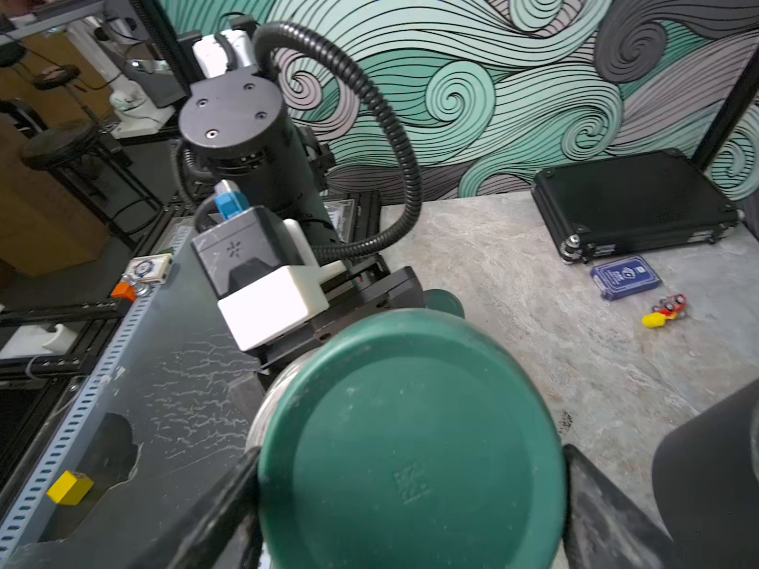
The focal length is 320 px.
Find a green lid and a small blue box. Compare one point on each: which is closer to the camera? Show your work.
Green lid: at (412, 455), depth: about 7.7 cm
Small blue box: at (624, 277), depth: about 55.3 cm
Depths: 7.7 < 55.3
Closer to the camera: green lid
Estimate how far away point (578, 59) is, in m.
0.571
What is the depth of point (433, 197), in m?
0.794
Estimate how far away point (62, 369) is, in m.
0.564
